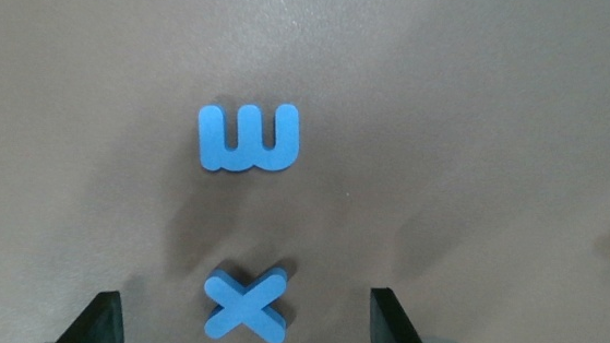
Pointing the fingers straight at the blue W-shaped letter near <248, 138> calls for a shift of 0.1 cm to the right and 6.2 cm up.
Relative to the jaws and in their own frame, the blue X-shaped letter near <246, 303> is 0.0 cm to the left, 0.1 cm down and 0.4 cm back.
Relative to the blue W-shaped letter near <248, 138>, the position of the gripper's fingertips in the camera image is lower.
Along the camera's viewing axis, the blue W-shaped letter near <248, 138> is 15.3 cm out.
